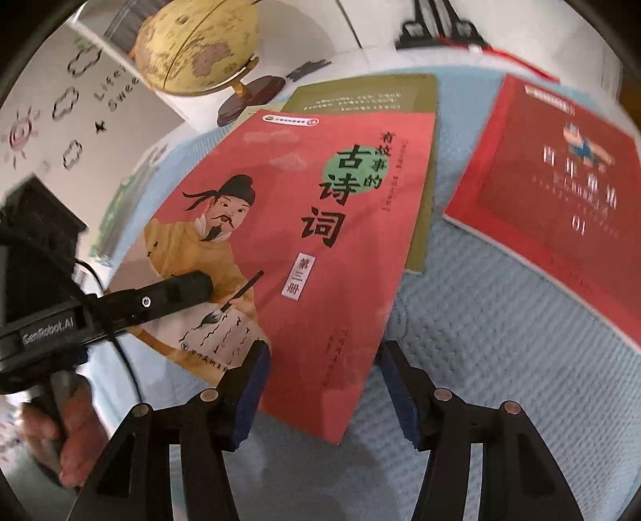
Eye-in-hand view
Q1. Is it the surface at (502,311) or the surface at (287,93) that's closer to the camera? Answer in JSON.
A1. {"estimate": "surface at (502,311)"}

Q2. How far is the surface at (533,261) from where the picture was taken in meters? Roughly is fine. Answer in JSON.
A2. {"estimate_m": 0.10}

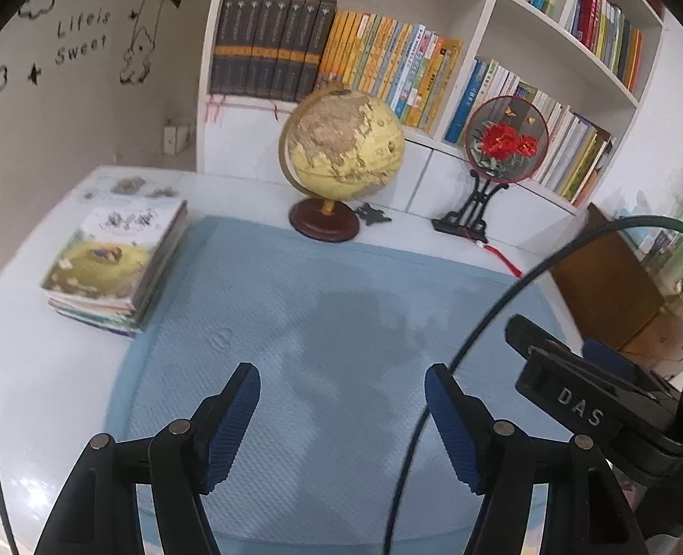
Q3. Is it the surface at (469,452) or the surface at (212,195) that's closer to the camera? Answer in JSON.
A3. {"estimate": "surface at (469,452)"}

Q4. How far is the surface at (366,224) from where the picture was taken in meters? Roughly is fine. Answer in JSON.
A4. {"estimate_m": 0.60}

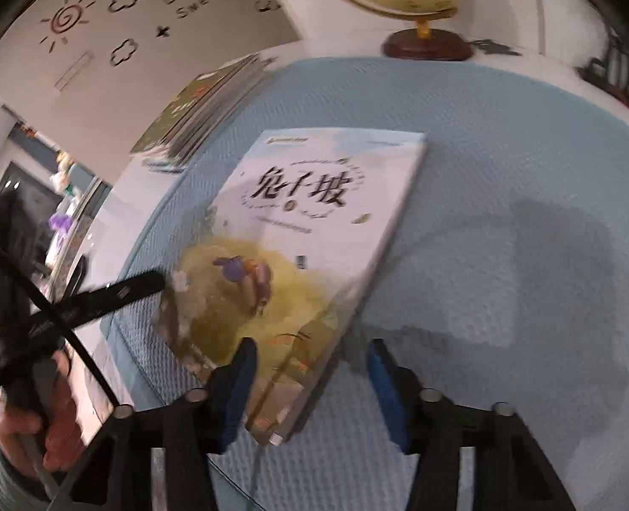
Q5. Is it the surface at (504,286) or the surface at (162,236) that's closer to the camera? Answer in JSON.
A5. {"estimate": "surface at (504,286)"}

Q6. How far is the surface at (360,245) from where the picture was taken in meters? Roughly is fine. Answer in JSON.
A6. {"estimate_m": 0.13}

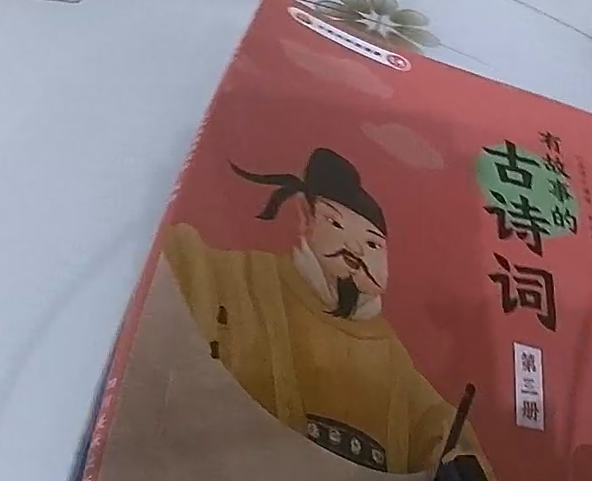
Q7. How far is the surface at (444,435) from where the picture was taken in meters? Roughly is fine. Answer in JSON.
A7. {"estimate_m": 0.12}

